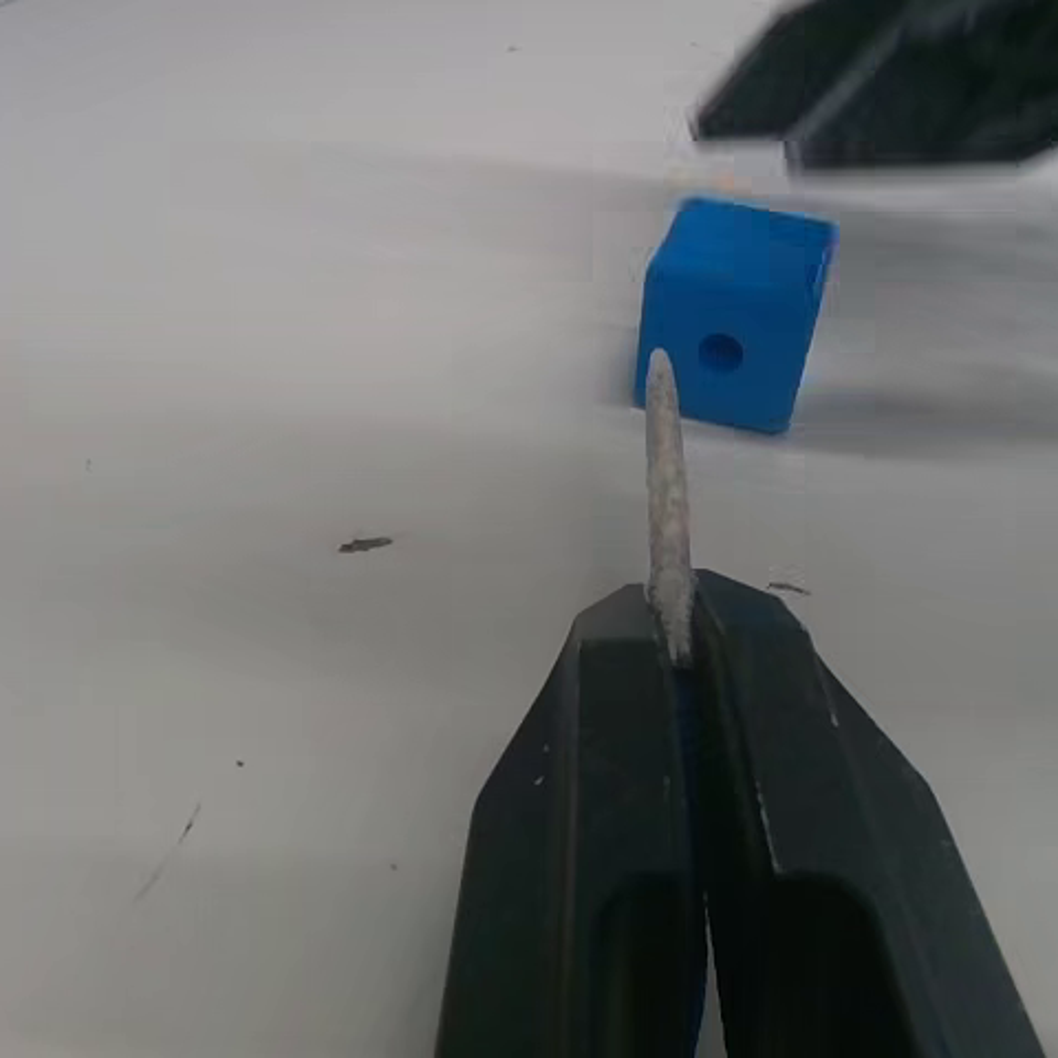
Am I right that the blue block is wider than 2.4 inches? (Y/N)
N.
